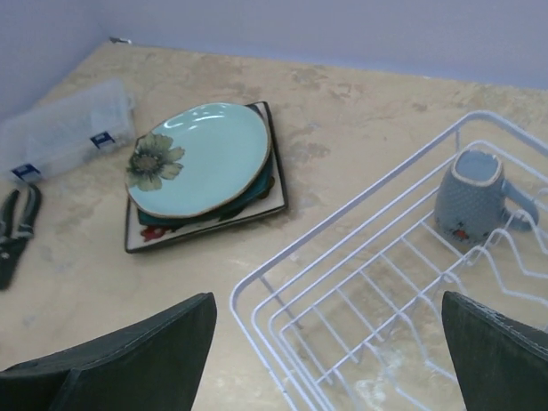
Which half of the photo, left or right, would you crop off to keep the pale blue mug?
Left
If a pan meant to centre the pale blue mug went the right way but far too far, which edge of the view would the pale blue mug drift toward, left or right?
Left
